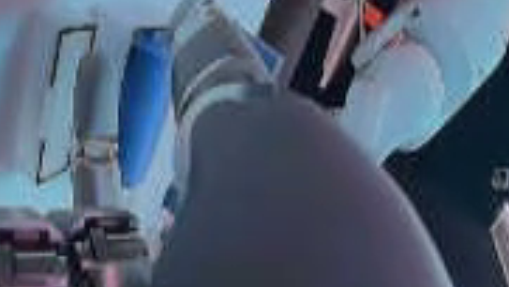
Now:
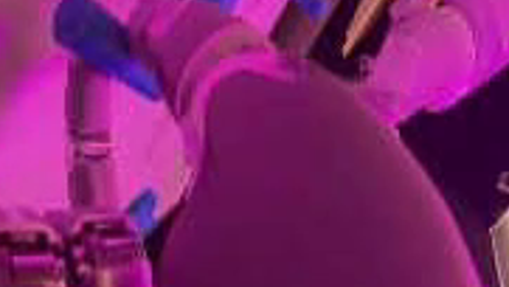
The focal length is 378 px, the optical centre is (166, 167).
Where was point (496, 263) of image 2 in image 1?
[500, 259]
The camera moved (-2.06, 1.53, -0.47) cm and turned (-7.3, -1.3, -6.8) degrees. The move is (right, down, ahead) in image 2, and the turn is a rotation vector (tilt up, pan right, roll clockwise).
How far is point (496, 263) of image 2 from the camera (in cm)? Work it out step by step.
Match in image 1: (500, 259)
Lens distortion: too large to triangulate
Estimated depth ≈ 198.2 cm
